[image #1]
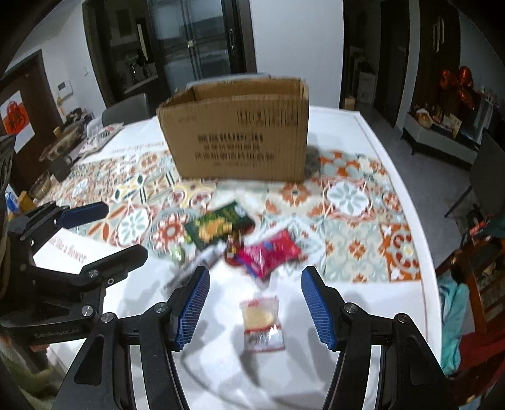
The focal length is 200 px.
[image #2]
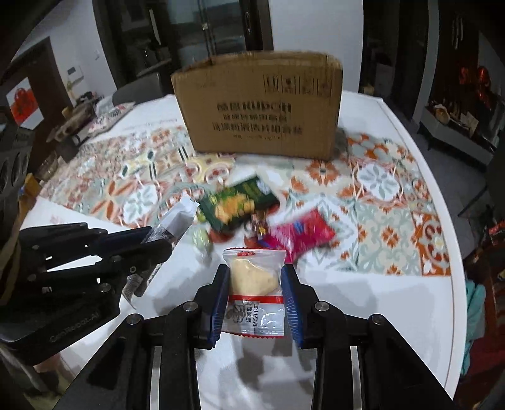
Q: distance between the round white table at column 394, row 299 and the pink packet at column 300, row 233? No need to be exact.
approx. 13 cm
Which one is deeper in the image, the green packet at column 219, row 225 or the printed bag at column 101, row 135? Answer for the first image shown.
the printed bag
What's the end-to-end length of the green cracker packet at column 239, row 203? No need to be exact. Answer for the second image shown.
approx. 9 cm
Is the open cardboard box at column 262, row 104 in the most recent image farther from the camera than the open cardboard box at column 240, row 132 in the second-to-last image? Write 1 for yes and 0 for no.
0
